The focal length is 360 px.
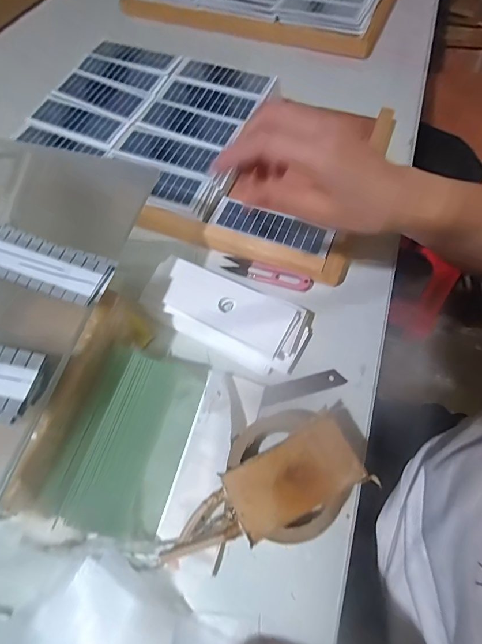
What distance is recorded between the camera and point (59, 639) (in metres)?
0.240

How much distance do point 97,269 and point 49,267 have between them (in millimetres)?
38

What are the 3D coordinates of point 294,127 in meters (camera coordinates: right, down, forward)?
(0.036, -0.130, 0.241)

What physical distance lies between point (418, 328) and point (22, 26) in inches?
49.12

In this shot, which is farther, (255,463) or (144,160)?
(144,160)

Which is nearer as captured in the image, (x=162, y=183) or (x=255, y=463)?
(x=255, y=463)

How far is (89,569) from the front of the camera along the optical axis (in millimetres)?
263

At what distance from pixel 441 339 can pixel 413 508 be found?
3.074ft

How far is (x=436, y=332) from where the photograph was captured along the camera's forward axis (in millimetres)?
1188

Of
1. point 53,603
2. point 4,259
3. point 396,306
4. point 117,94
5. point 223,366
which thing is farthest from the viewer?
point 396,306

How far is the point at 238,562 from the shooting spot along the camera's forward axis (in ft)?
0.941

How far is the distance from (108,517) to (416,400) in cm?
105.7

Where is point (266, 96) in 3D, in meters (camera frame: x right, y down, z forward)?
(0.034, -0.308, 0.489)

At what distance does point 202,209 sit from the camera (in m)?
0.417

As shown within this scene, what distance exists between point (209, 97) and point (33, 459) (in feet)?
1.581

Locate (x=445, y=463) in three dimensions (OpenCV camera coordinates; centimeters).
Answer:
(19.4, 13.4, 34.1)

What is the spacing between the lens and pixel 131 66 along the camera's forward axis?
0.525 m

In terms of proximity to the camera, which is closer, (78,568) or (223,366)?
(78,568)

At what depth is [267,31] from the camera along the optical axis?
2.062 ft

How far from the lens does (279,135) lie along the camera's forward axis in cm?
23.8

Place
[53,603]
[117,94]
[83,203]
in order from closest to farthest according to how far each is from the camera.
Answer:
[53,603], [83,203], [117,94]

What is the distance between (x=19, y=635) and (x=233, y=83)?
616 mm

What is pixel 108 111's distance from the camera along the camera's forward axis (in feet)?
1.594
